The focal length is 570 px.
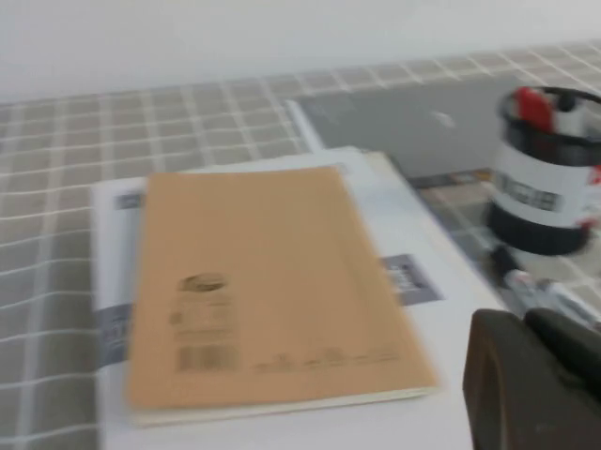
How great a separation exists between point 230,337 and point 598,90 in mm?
595

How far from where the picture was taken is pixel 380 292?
321 millimetres

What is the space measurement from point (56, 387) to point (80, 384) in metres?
0.014

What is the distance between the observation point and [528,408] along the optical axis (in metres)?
0.075

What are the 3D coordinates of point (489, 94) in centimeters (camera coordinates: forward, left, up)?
(67.9, -23.1, 16.4)

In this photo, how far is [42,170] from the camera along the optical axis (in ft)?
1.821

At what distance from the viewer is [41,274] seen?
42.9 cm

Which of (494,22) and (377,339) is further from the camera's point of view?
(494,22)

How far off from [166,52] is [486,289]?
51.5 cm

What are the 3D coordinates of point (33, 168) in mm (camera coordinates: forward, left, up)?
(557, 253, 63)

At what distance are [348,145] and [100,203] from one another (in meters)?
0.275

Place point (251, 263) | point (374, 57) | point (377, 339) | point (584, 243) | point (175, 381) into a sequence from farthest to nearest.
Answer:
point (374, 57), point (584, 243), point (251, 263), point (377, 339), point (175, 381)

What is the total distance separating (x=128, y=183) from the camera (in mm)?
427

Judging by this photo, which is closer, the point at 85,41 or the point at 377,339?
the point at 377,339

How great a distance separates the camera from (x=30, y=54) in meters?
0.654

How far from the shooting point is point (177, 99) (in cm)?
68.8

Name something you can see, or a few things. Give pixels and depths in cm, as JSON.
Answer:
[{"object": "holder", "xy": [544, 191], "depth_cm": 41.1}, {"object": "red cap", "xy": [534, 105], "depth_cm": 39.3}]

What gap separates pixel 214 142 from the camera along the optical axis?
59.9 cm
